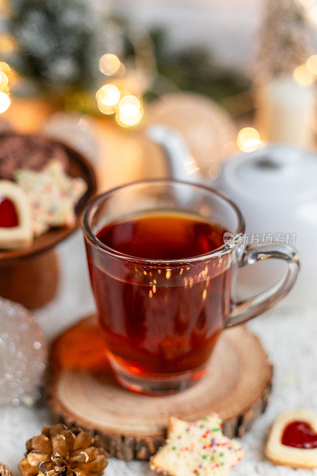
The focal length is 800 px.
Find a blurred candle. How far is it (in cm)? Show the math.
Position in the image: (288, 109)
Opposite edges: (282, 141), (297, 68)
Size in pixels = sqrt((297 - 282)^2 + (141 - 68)^2) = 75 px
True size: about 6.7 cm
Depth = focal length * true size / size in pixels = 800 * 6.7 / 75 = 71.5 cm
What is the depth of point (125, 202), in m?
0.47
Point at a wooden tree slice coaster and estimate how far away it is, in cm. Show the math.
Position in the image: (151, 415)
Opposite edges: (52, 411), (271, 381)
Size in pixels = sqrt((271 - 52)^2 + (411 - 381)^2) = 221 px
True size: about 12.0 cm
Depth = focal length * true size / size in pixels = 800 * 12.0 / 221 = 43.4 cm
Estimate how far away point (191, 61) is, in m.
0.88
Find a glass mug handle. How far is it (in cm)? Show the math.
Position in the image: (271, 292)
Opposite edges: (231, 326), (286, 244)
Size in pixels = sqrt((286 - 231)^2 + (326 - 244)^2) = 99 px
True size: about 5.5 cm
Depth = focal length * true size / size in pixels = 800 * 5.5 / 99 = 44.4 cm
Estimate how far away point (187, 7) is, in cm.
92.4
